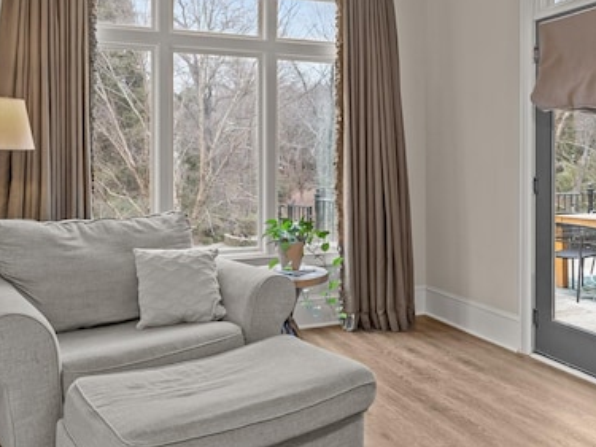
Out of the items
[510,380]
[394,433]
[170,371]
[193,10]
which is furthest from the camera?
[193,10]

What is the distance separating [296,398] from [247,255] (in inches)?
86.8

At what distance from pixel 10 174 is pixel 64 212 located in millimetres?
353

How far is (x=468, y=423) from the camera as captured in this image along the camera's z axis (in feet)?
9.36

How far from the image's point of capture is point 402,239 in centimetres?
444

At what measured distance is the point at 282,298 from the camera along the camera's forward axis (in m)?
2.88

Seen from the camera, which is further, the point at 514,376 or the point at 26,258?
the point at 514,376

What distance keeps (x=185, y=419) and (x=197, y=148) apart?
2.47 meters

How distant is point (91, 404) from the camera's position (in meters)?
1.99

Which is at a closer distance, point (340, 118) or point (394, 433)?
point (394, 433)

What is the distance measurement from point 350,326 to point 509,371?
1149mm

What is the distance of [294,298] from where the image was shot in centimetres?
294

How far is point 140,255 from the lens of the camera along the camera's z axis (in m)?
2.99

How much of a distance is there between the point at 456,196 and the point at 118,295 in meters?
2.48

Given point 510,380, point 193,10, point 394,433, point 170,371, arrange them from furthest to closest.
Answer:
point 193,10 > point 510,380 > point 394,433 > point 170,371

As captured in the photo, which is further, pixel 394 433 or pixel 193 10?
pixel 193 10

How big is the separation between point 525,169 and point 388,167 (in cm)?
95

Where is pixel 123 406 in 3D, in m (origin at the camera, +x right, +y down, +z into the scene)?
(-0.54, 0.56, 1.96)

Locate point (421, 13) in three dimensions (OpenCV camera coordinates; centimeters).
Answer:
(93, -158, 458)

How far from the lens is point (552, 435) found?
2.74 m

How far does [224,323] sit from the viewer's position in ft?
9.30

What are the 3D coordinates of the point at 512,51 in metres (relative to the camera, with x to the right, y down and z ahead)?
(1.33, -1.06, 3.79)

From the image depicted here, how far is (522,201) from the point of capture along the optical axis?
12.4ft
